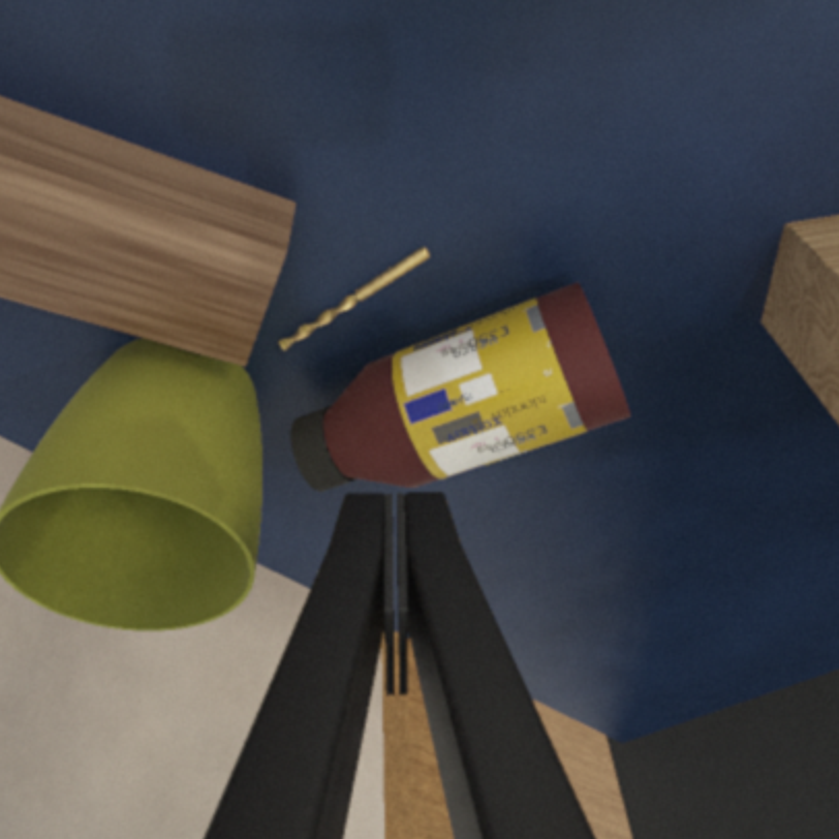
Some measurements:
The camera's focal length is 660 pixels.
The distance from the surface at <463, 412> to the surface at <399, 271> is 5cm.
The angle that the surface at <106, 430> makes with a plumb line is 3 degrees.
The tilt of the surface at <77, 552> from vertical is 4 degrees.
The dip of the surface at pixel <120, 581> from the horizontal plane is 87 degrees.
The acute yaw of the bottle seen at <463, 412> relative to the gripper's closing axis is 25 degrees.
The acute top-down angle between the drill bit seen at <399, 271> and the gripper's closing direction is 36 degrees.
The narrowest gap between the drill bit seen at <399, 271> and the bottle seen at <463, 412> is 2cm.
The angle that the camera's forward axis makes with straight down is 45 degrees.
